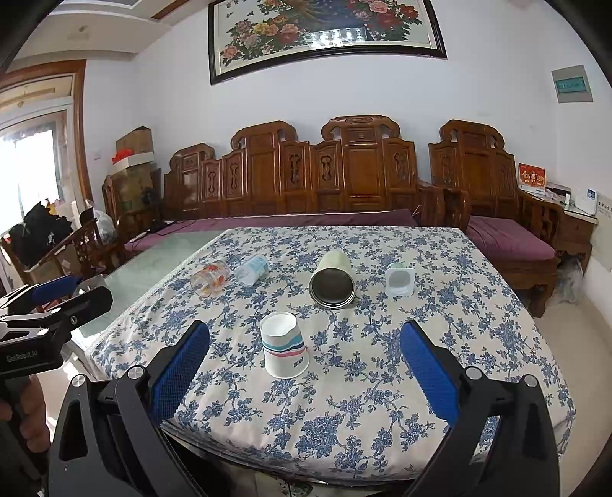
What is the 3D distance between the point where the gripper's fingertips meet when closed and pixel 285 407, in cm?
22.5

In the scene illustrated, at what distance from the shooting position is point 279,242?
83.5 centimetres

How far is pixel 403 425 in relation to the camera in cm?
22.4

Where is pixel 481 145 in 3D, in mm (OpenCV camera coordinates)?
(1205, -766, 1128)

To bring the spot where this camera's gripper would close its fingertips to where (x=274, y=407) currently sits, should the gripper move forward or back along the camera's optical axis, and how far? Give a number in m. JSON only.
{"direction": "forward", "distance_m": 0.148}

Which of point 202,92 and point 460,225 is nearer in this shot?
point 460,225

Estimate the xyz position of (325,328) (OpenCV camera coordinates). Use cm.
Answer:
(3.8, 13.1, 41.8)

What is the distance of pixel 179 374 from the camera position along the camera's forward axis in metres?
0.079

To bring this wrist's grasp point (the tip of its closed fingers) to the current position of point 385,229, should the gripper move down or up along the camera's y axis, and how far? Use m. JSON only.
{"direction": "up", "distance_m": 0.143}

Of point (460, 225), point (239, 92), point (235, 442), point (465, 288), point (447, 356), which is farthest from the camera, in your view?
point (239, 92)

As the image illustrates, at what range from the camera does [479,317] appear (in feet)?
1.206

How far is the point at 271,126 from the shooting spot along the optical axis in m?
1.497

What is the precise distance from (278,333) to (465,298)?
411mm

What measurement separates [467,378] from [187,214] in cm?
216.4

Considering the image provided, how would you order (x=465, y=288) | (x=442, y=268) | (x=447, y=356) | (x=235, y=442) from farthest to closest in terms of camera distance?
(x=442, y=268), (x=465, y=288), (x=235, y=442), (x=447, y=356)

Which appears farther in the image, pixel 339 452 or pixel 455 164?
pixel 455 164

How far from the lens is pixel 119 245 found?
1.512 m

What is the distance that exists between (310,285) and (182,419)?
338 mm

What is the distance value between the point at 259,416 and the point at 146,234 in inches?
71.49

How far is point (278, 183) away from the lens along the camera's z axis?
160.6 cm

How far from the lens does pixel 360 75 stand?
1.224 meters

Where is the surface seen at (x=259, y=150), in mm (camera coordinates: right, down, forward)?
(-332, -789, 1584)

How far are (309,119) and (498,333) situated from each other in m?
1.627

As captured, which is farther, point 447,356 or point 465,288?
point 465,288

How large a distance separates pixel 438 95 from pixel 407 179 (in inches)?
27.54

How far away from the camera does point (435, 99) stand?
3.773 ft

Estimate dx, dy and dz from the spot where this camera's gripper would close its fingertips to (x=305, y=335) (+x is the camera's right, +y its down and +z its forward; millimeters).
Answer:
(1, 103, 279)
